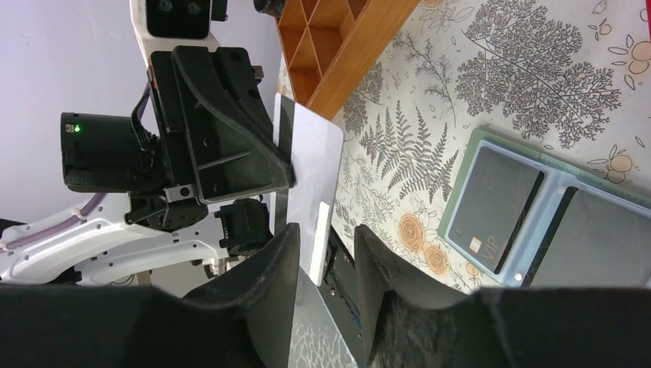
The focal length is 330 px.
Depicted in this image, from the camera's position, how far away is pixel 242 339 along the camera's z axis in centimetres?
5.5

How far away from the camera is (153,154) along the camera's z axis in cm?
27.3

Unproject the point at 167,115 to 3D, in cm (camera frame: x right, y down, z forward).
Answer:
(-10.0, -4.5, 20.5)

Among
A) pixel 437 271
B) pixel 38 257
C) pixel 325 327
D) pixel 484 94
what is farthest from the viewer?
pixel 325 327

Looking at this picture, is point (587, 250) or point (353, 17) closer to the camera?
point (587, 250)

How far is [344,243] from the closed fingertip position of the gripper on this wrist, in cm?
33.9

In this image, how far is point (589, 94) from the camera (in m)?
0.197

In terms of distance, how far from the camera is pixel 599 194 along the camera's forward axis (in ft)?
0.615

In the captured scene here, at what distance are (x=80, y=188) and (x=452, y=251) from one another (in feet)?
1.051

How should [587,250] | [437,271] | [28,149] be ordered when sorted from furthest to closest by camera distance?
[28,149] > [437,271] > [587,250]

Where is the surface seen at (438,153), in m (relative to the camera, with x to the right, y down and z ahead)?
(0.102, -0.032, 0.308)

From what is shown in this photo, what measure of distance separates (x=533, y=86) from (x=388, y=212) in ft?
0.653

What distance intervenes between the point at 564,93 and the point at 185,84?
0.240 m

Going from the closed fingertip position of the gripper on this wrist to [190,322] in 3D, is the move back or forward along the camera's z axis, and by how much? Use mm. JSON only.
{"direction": "back", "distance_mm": 108}

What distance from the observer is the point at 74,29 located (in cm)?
52.7

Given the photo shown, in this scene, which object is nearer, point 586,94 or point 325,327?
point 586,94

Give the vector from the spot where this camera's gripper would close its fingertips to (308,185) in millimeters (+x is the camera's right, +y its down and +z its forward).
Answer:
(-8, -19, 3)

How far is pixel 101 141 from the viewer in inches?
9.79

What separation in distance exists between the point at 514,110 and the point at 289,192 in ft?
0.589

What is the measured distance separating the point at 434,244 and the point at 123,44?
1.964ft

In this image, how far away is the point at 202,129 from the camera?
0.684 feet

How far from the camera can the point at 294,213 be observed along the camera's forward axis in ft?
0.554

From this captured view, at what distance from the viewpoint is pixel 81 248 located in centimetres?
35.8

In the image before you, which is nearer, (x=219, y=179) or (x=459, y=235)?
(x=219, y=179)

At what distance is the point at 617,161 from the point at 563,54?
74mm

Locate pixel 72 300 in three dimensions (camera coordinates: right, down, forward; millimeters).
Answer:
(-26, 11, 33)

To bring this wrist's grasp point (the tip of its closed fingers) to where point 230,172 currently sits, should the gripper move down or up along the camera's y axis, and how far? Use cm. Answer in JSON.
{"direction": "up", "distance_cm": 2.8}
